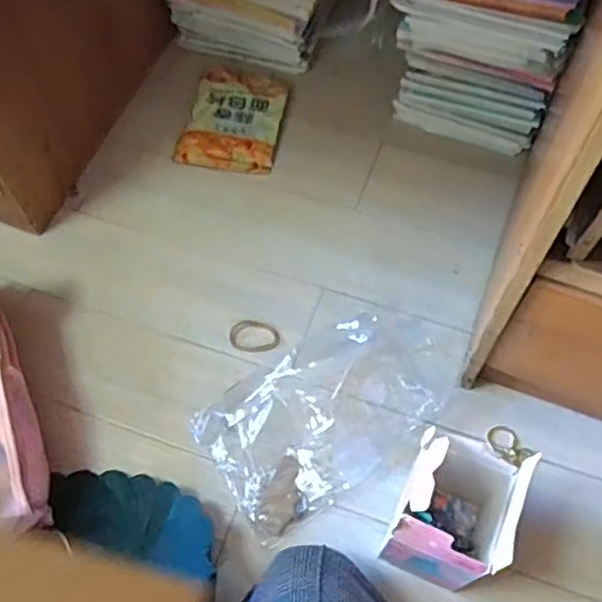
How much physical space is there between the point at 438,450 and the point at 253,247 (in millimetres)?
443

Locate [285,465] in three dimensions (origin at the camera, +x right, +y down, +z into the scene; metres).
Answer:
(-0.018, 0.189, 0.765)

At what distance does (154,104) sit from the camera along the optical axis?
1.02 meters

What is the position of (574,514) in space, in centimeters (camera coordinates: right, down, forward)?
(30.6, 23.9, 74.9)

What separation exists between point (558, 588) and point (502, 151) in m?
0.59

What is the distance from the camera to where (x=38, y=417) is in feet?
2.59

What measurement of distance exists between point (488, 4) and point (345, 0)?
32.1 cm

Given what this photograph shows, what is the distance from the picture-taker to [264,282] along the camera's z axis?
0.90 m

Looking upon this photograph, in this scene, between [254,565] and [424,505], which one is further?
[254,565]

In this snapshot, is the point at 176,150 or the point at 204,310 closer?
the point at 204,310

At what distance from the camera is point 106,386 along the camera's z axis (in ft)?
2.67

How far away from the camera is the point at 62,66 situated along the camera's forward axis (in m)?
0.86

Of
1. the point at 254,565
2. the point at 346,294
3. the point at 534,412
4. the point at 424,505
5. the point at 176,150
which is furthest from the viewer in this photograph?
the point at 176,150

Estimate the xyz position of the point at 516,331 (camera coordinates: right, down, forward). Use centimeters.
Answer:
(21.4, 3.1, 67.2)

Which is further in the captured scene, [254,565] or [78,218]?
[78,218]

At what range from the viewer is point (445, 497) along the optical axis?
743 mm

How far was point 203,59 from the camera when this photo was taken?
106.5 cm

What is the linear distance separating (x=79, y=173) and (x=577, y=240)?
68.5 cm

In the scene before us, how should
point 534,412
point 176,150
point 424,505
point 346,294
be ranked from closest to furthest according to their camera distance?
1. point 424,505
2. point 534,412
3. point 346,294
4. point 176,150

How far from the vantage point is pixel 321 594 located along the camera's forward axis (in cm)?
58.0

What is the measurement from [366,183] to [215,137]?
0.23m

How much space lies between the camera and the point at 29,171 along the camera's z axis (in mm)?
864

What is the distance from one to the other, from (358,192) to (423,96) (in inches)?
6.23
